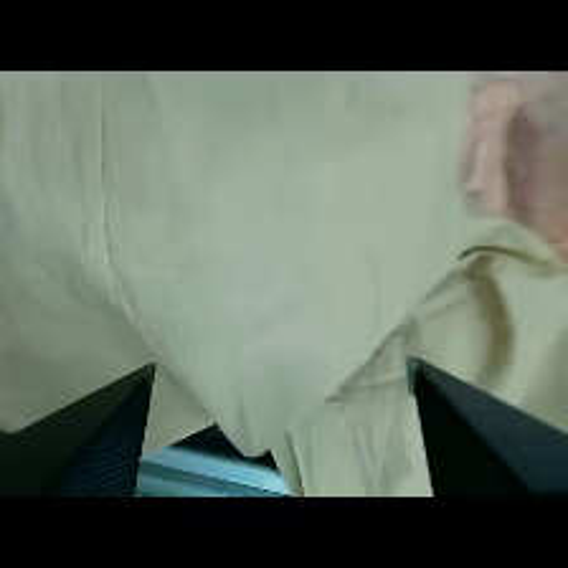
Operator: Please tell me the depth of the spot at pixel 427,221 as seen from the camera. Measure in mm.
Robot: 300
Operator: I'd like to know the distance between the spot at pixel 546,333 and the spot at pixel 551,262. Measure in mm.
Robot: 37
Operator: how far is it the spot at pixel 427,221 to the spot at pixel 561,270
Measure in mm.
Robot: 70
Operator: What's the z-distance of the spot at pixel 237,313 from the camera (mm)?
Robot: 298
